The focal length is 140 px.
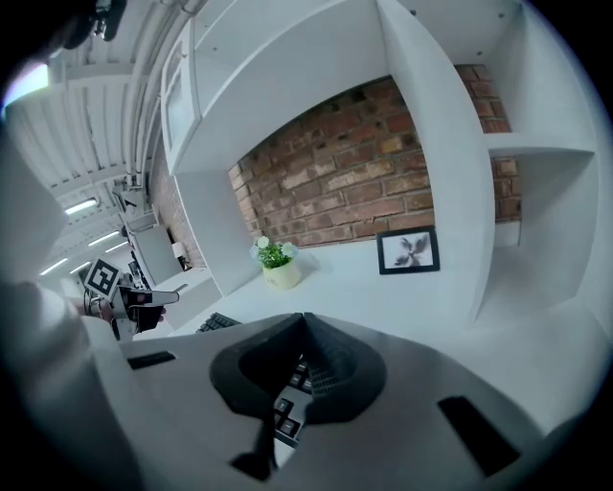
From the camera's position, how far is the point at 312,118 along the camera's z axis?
39.6 cm

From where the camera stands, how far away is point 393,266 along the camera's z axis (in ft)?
1.107

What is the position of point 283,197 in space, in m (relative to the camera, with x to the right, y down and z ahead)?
(-0.088, -0.185, 0.573)

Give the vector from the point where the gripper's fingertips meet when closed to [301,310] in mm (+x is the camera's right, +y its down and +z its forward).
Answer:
(-4, 115, 233)

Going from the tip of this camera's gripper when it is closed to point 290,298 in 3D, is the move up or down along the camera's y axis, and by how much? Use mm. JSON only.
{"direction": "down", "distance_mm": 108}

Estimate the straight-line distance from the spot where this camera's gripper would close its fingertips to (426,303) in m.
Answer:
0.280

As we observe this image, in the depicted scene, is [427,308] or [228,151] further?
[228,151]

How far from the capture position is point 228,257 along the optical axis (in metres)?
0.553

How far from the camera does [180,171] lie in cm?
39.6

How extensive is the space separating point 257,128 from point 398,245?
1.735ft

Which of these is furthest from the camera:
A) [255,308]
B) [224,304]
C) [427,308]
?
[224,304]

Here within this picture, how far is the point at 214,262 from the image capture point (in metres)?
0.500

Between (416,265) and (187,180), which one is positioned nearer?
(416,265)

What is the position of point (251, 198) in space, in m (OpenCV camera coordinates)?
(-0.264, -0.212, 0.667)

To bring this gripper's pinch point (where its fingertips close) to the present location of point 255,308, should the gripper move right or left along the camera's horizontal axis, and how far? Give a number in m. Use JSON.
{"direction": "left", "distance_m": 0.143}

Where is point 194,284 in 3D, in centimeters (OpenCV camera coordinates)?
(-81.2, 30.8, 89.1)

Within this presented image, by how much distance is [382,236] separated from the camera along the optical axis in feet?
1.175

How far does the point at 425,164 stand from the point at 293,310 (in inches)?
20.86

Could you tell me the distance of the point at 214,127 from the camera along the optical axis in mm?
280

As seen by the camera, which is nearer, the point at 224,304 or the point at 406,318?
the point at 406,318

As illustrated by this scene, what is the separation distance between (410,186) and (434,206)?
0.359ft

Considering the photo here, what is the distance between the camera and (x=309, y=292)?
15.62 inches

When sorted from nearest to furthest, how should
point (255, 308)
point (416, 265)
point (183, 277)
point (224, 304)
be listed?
point (416, 265), point (255, 308), point (224, 304), point (183, 277)

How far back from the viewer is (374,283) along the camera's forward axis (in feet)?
1.119

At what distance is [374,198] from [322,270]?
0.952ft

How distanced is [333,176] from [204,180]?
1.644 feet

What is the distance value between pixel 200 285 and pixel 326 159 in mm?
1097
